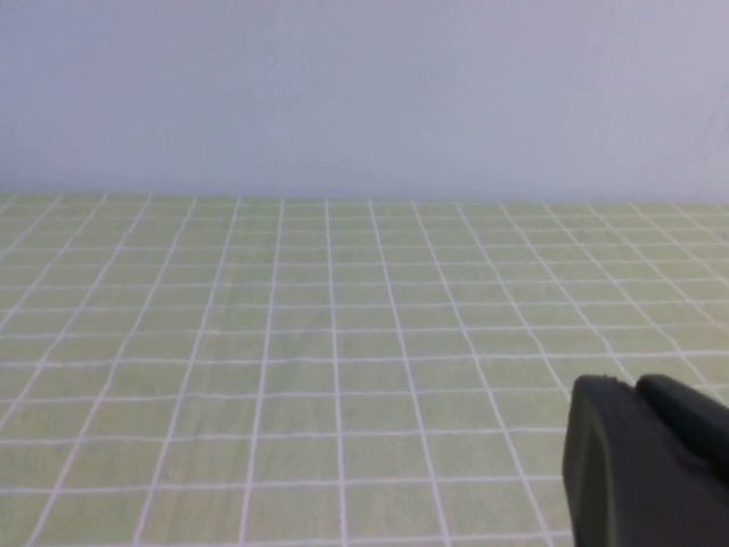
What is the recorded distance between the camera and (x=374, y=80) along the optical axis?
2.278 ft

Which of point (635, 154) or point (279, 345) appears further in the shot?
point (635, 154)

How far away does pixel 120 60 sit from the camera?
26.59 inches

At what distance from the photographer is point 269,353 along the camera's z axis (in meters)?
0.47

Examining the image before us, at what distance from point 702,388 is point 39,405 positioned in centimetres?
40.9

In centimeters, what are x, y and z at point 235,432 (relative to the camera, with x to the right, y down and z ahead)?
(-7.1, 8.6, 39.3)

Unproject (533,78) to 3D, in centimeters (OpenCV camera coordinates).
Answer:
(17.6, -20.8, 70.2)

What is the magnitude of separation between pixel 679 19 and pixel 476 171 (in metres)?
0.24

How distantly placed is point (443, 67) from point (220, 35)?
220 millimetres

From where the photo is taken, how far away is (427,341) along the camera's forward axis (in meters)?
0.49

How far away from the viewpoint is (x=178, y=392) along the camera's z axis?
427 millimetres

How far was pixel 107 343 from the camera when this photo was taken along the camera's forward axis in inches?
18.83

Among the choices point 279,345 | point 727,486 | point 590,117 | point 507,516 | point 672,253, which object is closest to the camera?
point 727,486

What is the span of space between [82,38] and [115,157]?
12.2 centimetres

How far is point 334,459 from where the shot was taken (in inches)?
14.72

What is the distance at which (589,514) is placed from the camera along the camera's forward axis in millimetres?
99

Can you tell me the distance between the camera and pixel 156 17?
2.147 ft

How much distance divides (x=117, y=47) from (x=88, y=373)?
0.37 meters

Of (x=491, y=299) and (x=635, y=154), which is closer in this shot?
(x=491, y=299)

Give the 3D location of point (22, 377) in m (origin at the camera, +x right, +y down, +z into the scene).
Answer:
(-0.213, 0.060, 0.437)

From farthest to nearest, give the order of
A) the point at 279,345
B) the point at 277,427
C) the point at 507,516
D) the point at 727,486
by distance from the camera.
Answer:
1. the point at 279,345
2. the point at 277,427
3. the point at 507,516
4. the point at 727,486

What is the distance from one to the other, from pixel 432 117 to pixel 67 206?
38.9 centimetres

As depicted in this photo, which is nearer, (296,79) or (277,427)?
(277,427)
